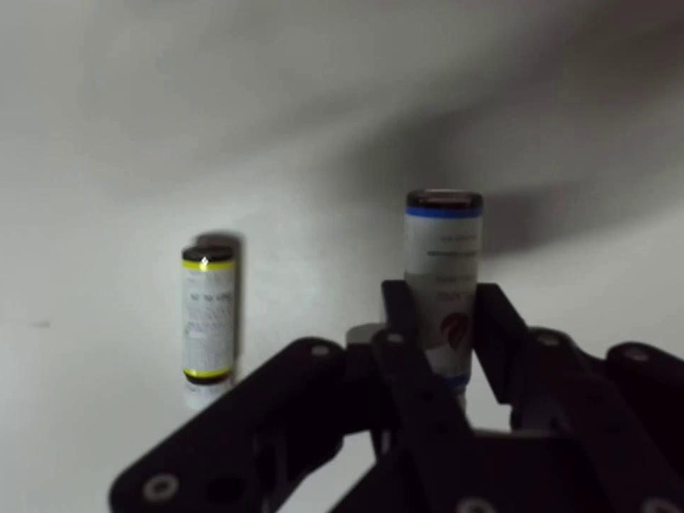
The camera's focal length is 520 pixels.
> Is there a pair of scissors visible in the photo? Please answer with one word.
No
> What distance is the yellow-banded vial at 208,313 from the camera at?
0.233 m
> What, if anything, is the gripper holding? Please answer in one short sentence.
The gripper is holding a white-labelled cylindrical vial with blue bands.
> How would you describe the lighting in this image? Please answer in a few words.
Dim, with soft shadows
